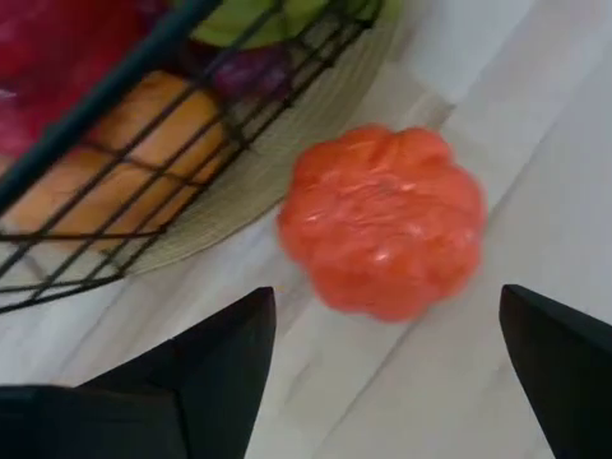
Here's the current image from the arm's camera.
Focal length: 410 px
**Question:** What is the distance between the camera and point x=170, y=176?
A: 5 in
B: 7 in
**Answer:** B: 7 in

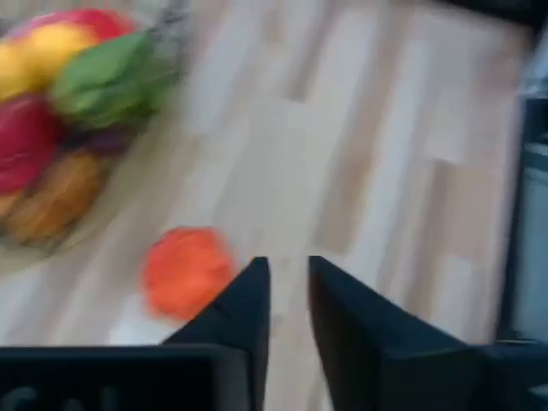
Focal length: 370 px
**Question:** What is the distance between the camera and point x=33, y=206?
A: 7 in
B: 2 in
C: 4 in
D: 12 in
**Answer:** D: 12 in

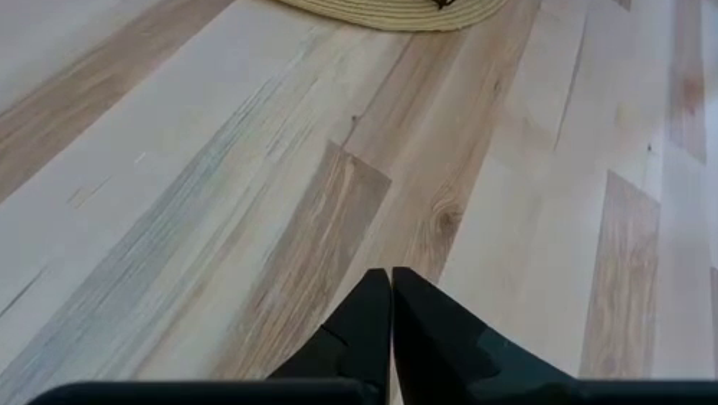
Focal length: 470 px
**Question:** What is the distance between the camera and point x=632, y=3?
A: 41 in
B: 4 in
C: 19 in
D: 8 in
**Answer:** C: 19 in

